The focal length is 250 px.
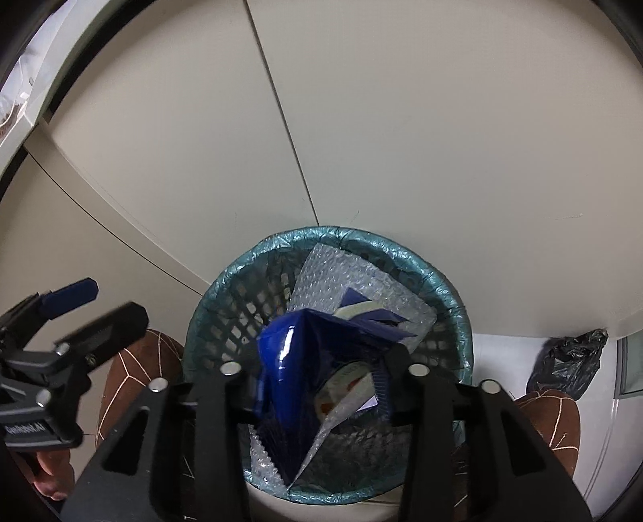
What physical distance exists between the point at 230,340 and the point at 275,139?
0.23m

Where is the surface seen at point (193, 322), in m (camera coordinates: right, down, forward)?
(-0.143, 0.065, 0.232)

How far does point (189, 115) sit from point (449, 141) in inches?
7.83

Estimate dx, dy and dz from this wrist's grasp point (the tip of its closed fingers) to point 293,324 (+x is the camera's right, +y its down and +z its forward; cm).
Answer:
(-1.2, -1.7, -5.3)

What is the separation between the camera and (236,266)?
0.852ft

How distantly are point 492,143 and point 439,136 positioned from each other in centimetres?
3.7

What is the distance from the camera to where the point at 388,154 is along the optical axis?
160 millimetres

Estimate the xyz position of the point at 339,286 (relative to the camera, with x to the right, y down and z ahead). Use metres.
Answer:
(0.011, 0.023, 0.233)

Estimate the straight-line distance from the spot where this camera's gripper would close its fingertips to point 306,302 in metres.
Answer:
0.12

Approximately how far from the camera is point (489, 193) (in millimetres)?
159

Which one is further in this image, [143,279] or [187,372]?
[143,279]

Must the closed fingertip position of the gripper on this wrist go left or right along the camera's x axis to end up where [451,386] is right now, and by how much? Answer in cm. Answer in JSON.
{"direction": "right", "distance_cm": 3.9}

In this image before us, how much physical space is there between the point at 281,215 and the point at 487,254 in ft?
0.76

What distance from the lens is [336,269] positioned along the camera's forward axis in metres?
0.24

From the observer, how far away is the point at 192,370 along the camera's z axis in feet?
0.68

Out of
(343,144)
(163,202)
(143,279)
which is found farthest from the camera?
(143,279)

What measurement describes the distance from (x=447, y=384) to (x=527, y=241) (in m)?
0.21

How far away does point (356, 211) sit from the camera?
23.1 centimetres

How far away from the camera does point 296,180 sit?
8.31 inches

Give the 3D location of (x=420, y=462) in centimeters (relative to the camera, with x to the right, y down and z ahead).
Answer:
(2.2, 4.7, 4.1)

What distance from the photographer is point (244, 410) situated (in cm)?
6.4

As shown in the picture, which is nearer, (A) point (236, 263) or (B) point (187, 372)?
(B) point (187, 372)

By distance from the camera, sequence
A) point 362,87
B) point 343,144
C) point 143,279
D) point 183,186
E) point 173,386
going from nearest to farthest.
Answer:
1. point 173,386
2. point 362,87
3. point 343,144
4. point 183,186
5. point 143,279

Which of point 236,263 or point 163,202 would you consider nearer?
point 236,263

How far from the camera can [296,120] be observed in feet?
0.49

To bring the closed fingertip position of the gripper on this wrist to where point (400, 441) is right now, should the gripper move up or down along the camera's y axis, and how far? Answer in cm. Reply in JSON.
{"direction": "down", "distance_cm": 15.1}

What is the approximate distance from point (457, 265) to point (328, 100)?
0.23 m
